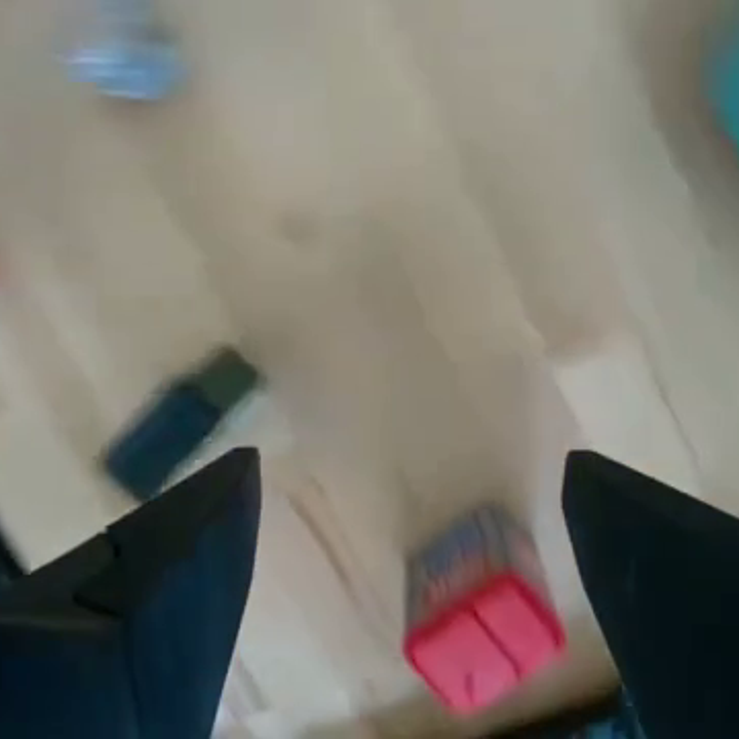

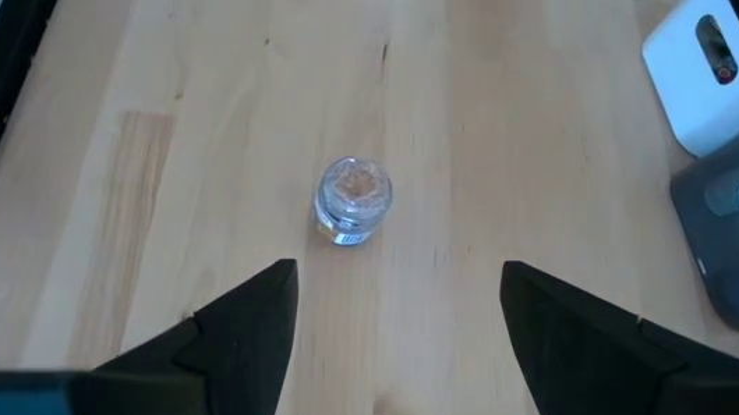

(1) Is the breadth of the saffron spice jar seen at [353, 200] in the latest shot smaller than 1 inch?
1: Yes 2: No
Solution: 2
